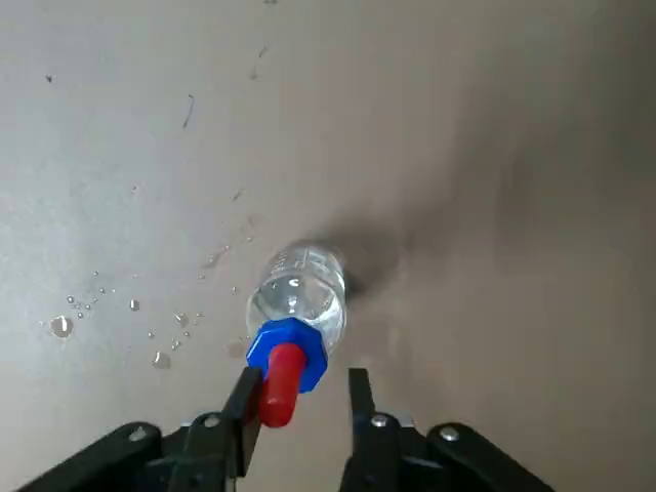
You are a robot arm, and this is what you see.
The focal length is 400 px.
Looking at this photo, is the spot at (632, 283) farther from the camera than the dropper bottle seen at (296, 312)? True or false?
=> True.
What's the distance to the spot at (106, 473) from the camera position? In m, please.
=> ~0.089 m.
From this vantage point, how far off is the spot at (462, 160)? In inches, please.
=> ~10.0 in.
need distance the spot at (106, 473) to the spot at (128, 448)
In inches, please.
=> ~0.3 in.
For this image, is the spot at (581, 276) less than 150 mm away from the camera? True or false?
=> False.
